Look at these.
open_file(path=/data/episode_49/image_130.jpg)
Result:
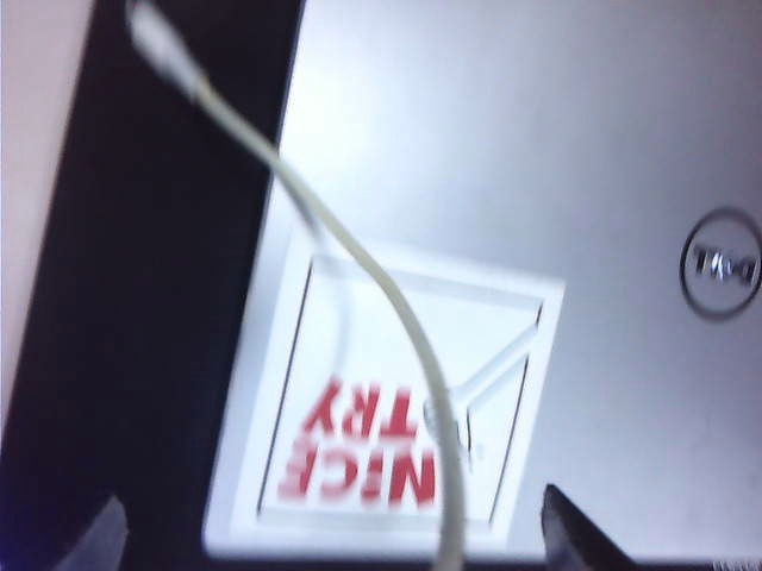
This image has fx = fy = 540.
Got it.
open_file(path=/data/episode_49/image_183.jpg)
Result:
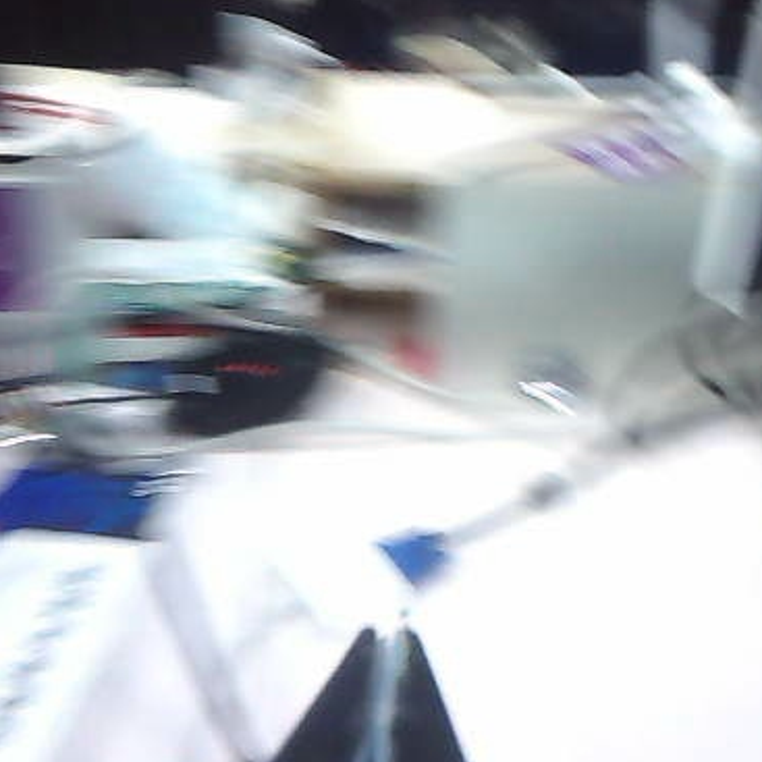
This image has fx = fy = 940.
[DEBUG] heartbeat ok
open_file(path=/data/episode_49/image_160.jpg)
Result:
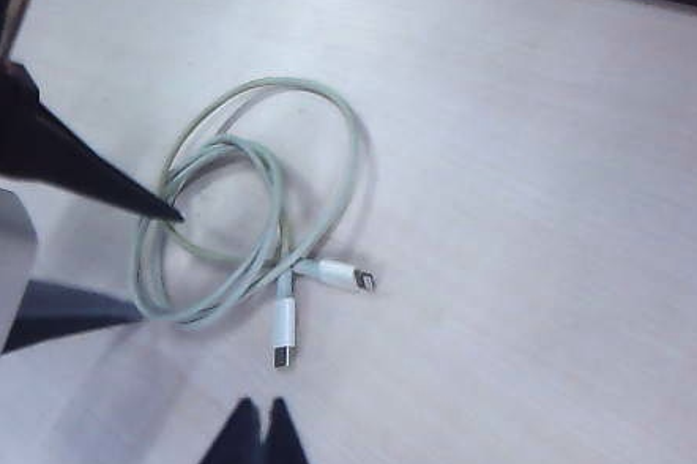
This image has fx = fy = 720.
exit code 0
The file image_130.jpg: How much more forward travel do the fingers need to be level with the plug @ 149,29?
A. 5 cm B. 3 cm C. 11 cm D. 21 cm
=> C
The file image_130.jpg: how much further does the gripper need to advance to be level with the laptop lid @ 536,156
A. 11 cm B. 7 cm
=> A
